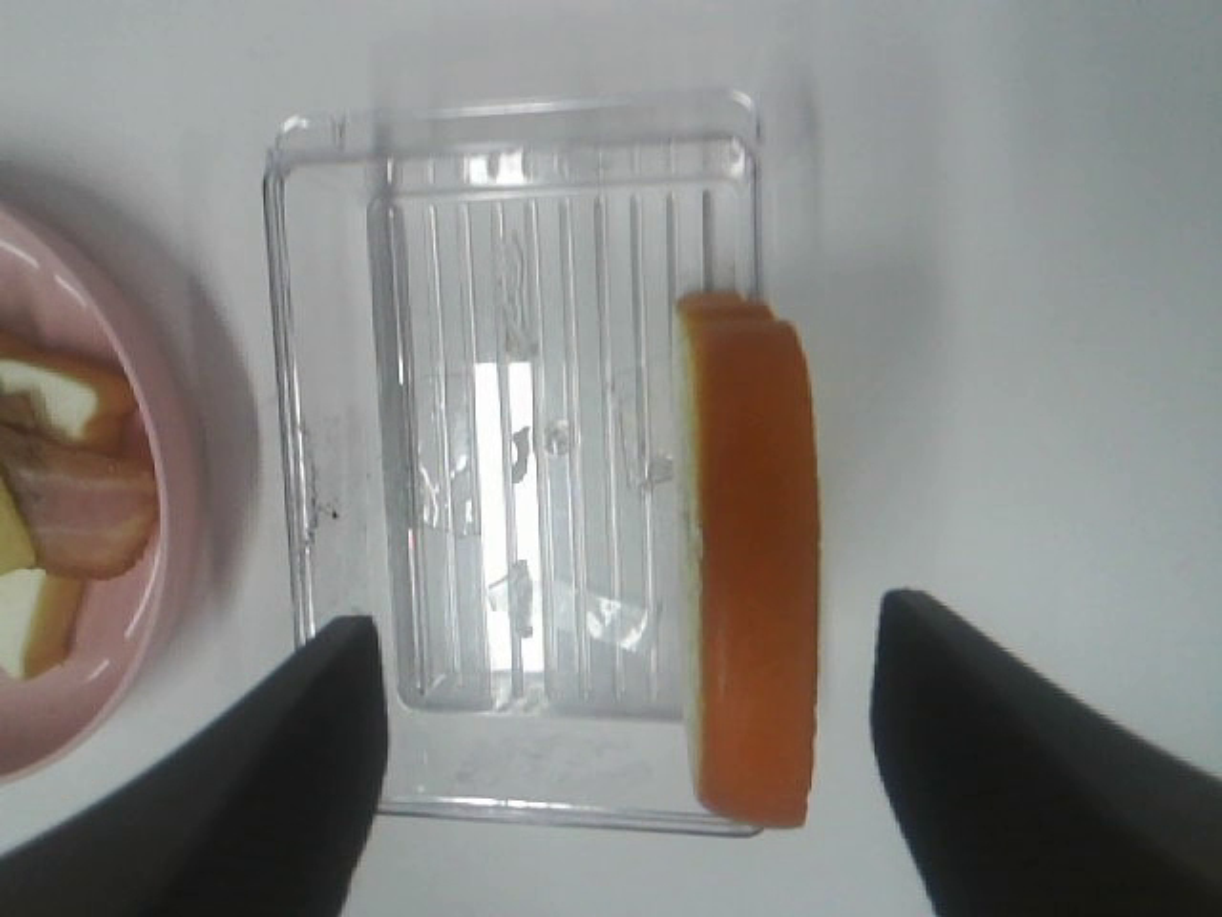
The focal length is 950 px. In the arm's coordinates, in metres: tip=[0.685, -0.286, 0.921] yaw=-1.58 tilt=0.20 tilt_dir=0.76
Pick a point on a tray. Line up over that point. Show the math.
Tray: at (482, 266)
Where the gripper would land: (680, 399)
Gap right in the picture ≈ -0.064 m
Gap up in the picture ≈ 0.039 m
Picture right, in the arm's axes = (cos(yaw), sin(yaw)) = (cos(-1.58), sin(-1.58)) = (-0.009, -1.000)
Picture up, in the arm's axes = (-sin(yaw), cos(yaw)) = (1.000, -0.009)
Move = gap right × picture right + gap up × picture up = -0.064 × (-0.009, -1.000) + 0.039 × (1.000, -0.009) = (0.040, 0.064) m
Target = tip + move = (0.685, -0.286) + (0.040, 0.064) = (0.725, -0.222) m
Length of the move = √(0.040² + 0.064²) = 0.075 m
Lined up before moving (within 0.02 m)? 0.075 ≥ 0.02, so no
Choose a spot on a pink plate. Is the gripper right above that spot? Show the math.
Pink plate: at (111, 625)
Where the gripper would land: (680, 399)
Gap right in the picture ≈ -0.192 m
Gap up in the picture ≈ -0.085 m
Picture right, in the arm's axes = (cos(yaw), sin(yaw)) = (cos(-1.58), sin(-1.58)) = (-0.009, -1.000)
Picture up, in the arm's axes = (-sin(yaw), cos(yaw)) = (1.000, -0.009)
Move = gap right × picture right + gap up × picture up = -0.192 × (-0.009, -1.000) + (-0.085) × (1.000, -0.009) = (-0.083, 0.193) m
Target = tip + move = (0.685, -0.286) + (-0.083, 0.193) = (0.602, -0.093) m
Length of the move = √((-0.083)² + 0.193²) = 0.210 m
Lined up (within 0.02 m)? 0.210 ≥ 0.02, so no
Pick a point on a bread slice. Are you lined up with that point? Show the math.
Bread slice: at (745, 383)
Where the gripper would land: (680, 399)
Gap right in the picture ≈ 0.016 m
Gap up in the picture ≈ 0.029 m
Picture right, in the arm's axes = (cos(yaw), sin(yaw)) = (cos(-1.58), sin(-1.58)) = (-0.009, -1.000)
Picture up, in the arm's axes = (-sin(yaw), cos(yaw)) = (1.000, -0.009)
Move = gap right × picture right + gap up × picture up = 0.016 × (-0.009, -1.000) + 0.029 × (1.000, -0.009) = (0.029, -0.016) m
Target = tip + move = (0.685, -0.286) + (0.029, -0.016) = (0.714, -0.302) m
Length of the move = √(0.029² + (-0.016)²) = 0.033 m
Lined up (within 0.02 m)? 0.033 ≥ 0.02, so no
